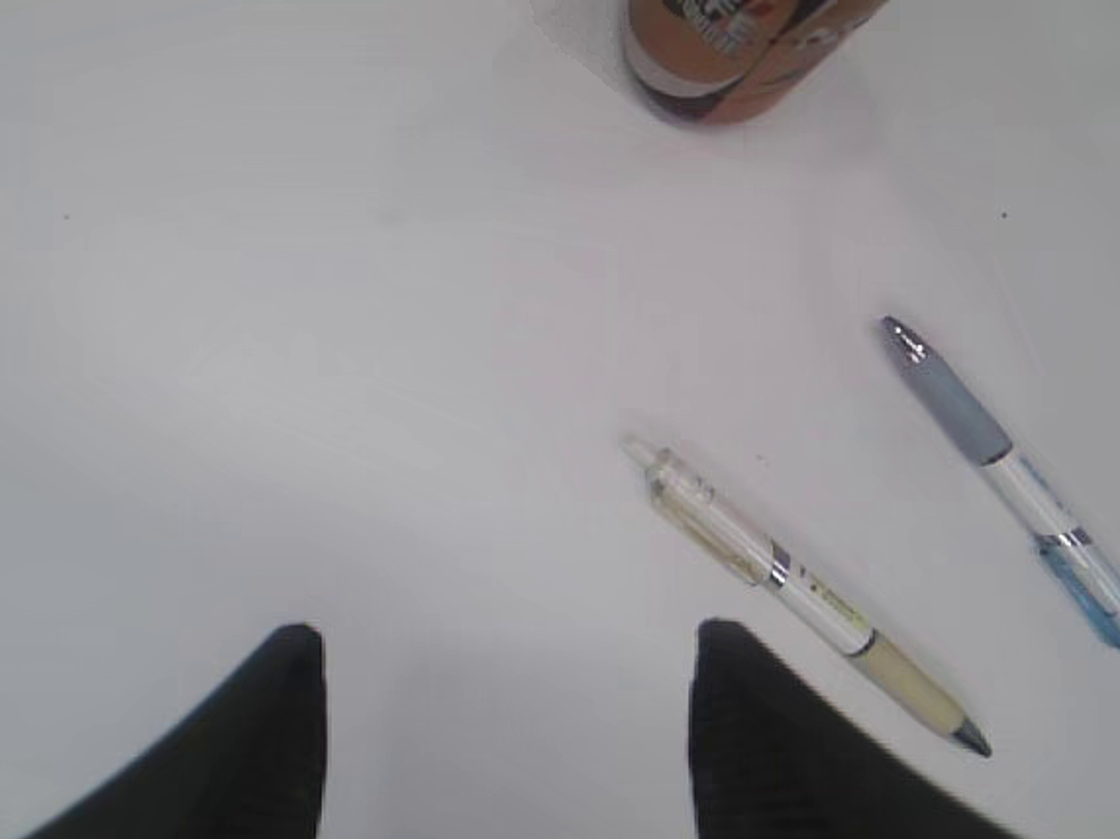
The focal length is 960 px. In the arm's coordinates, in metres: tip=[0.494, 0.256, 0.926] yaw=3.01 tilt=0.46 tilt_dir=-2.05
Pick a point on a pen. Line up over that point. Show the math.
Pen: at (681, 494)
Spot straight below the gripper: (409, 581)
Error right in the picture ≈ 0.079 m
Error up in the picture ≈ 0.026 m
Picture right, in the arm's axes = (cos(yaw), sin(yaw)) = (cos(3.01), sin(3.01)) = (-0.991, 0.131)
Picture up, in the arm's axes = (-sin(yaw), cos(yaw)) = (-0.131, -0.991)
Move = error right × picture right + error up × picture up = 0.079 × (-0.991, 0.131) + 0.026 × (-0.131, -0.991) = (-0.082, -0.015) m
Goal = tip + move = (0.494, 0.256) + (-0.082, -0.015) = (0.412, 0.241) m
Length of the move = √((-0.082)² + (-0.015)²) = 0.083 m
Lined up to begin with (within 0.02 m)? 0.083 ≥ 0.02, so no
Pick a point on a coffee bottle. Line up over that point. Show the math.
Coffee bottle: at (716, 59)
Spot straight below the gripper: (409, 581)
Error right in the picture ≈ 0.075 m
Error up in the picture ≈ 0.140 m
Picture right, in the arm's axes = (cos(yaw), sin(yaw)) = (cos(3.01), sin(3.01)) = (-0.991, 0.131)
Picture up, in the arm's axes = (-sin(yaw), cos(yaw)) = (-0.131, -0.991)
Move = error right × picture right + error up × picture up = 0.075 × (-0.991, 0.131) + 0.140 × (-0.131, -0.991) = (-0.093, -0.129) m
Goal = tip + move = (0.494, 0.256) + (-0.093, -0.129) = (0.401, 0.127) m
Length of the move = √((-0.093)² + (-0.129)²) = 0.159 m
Lined up to begin with (within 0.02 m)? 0.159 ≥ 0.02, so no
